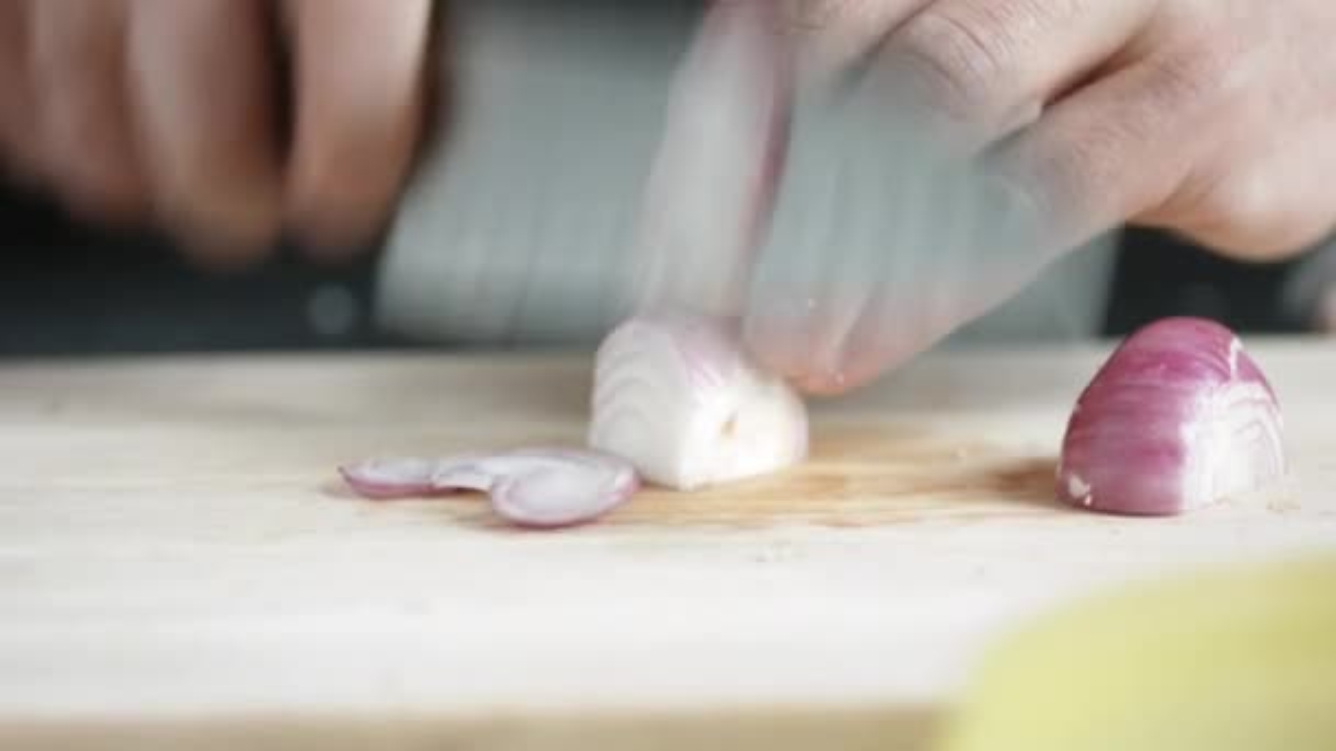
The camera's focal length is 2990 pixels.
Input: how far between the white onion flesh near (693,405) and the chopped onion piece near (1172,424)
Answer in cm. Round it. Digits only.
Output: 7
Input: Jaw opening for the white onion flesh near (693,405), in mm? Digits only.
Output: 32
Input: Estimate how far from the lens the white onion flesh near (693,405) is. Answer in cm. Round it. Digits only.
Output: 41
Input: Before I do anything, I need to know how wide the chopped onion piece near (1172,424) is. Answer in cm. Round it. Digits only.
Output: 3
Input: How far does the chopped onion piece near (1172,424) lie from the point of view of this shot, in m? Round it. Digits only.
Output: 0.40
